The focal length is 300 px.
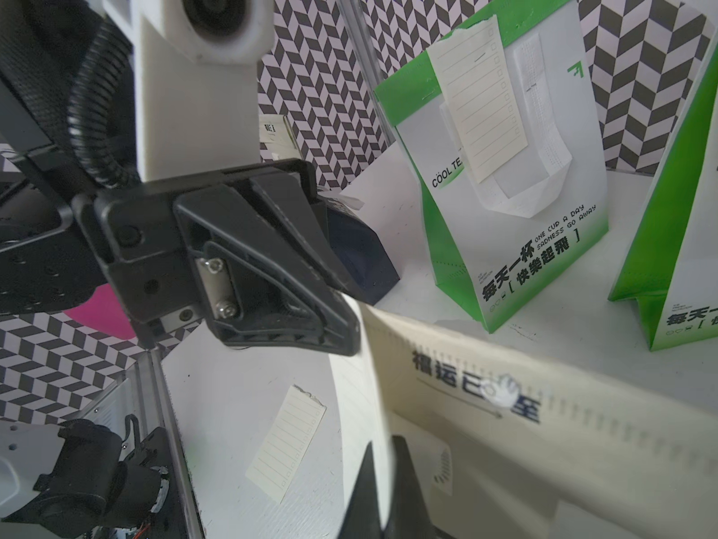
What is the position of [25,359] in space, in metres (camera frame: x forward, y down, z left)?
(0.522, 0.142, 0.561)

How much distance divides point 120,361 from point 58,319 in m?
0.13

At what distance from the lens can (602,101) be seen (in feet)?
1.32

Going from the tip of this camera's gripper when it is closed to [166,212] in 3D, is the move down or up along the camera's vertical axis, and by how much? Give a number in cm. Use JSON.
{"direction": "up", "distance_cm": 7.4}

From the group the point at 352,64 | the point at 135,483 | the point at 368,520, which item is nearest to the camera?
the point at 368,520

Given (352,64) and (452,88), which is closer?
(452,88)

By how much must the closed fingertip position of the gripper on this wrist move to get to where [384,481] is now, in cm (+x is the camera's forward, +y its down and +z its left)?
(-2.4, -0.8, -0.2)

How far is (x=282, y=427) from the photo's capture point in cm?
38.5

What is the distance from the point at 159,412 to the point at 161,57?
0.53 m

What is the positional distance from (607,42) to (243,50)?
1.533ft

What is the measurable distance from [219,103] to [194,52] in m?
0.02

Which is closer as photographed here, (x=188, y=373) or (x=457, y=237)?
(x=457, y=237)

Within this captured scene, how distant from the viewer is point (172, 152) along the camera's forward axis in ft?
0.40

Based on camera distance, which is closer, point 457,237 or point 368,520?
point 368,520

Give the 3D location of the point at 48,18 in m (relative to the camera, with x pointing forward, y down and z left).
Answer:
(0.130, -0.093, 0.124)

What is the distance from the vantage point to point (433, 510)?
0.10 metres

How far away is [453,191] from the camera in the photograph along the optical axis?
278mm

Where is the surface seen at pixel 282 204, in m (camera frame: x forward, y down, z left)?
(0.122, -0.024, 0.030)

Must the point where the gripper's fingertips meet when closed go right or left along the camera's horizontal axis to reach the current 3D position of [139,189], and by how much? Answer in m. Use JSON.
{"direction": "left", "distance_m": 0.085}

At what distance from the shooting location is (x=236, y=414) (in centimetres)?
42.7

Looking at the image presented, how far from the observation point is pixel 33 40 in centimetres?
13.1

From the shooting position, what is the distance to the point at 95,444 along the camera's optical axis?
1.140ft

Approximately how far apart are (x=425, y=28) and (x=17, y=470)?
2.507 ft

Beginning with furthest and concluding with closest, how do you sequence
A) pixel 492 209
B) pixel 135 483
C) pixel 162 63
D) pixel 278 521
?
pixel 135 483, pixel 278 521, pixel 492 209, pixel 162 63

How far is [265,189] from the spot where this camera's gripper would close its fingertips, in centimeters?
9.9

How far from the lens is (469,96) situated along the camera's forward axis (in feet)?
0.85

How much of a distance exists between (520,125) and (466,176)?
0.217 ft
